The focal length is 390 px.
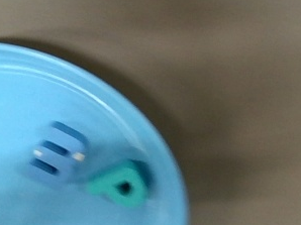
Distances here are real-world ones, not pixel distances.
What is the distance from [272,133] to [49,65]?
0.125 metres

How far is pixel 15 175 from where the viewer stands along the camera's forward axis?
22.6 centimetres

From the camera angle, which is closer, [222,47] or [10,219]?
[222,47]

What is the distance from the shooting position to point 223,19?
0.638 ft

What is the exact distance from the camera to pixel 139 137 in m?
0.204

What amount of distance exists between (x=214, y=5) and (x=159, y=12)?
0.027 metres

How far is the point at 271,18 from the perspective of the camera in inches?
7.63

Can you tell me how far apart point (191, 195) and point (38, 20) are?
0.131 metres

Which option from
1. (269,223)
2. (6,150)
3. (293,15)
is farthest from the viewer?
(269,223)

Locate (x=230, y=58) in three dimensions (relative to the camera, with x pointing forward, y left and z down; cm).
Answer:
(20.2, -4.1, -2.8)

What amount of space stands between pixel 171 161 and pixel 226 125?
42mm

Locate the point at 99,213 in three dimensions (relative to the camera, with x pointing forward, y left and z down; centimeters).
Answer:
(23.3, 3.0, 6.0)

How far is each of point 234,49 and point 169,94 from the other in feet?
0.135

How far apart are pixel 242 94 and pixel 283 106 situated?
24mm

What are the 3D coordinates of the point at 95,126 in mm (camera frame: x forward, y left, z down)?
(210, 29, 8)

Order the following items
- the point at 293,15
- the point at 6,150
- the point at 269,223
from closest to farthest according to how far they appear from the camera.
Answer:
the point at 293,15
the point at 6,150
the point at 269,223

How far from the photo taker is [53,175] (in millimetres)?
219

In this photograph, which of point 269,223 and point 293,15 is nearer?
point 293,15

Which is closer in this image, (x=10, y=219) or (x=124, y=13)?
(x=124, y=13)

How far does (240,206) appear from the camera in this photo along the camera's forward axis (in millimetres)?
238

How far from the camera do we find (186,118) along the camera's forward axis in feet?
0.706

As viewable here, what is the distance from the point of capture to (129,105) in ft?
0.603

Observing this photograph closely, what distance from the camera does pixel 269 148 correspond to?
0.222 metres
